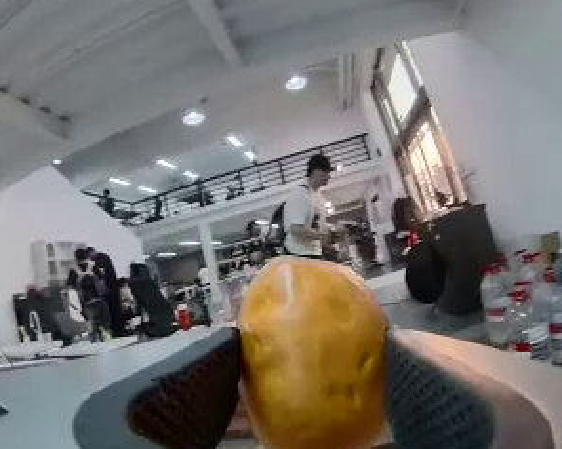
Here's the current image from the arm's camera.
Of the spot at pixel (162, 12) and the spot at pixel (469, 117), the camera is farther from the spot at pixel (469, 117).
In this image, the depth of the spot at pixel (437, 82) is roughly 299 cm.
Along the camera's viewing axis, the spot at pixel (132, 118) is 243 cm out.
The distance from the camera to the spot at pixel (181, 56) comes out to 219 cm.
